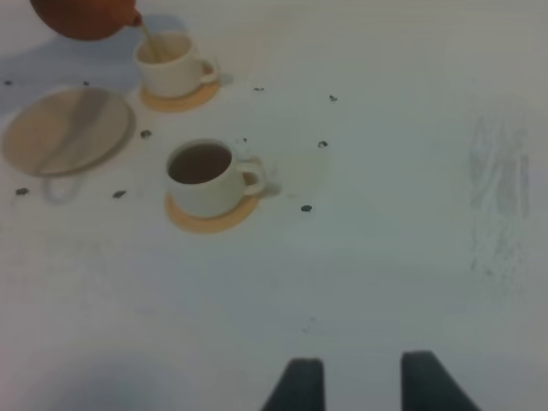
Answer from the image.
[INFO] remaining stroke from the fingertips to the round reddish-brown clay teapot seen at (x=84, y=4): 0.398 metres
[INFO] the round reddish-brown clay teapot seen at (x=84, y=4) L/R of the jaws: left
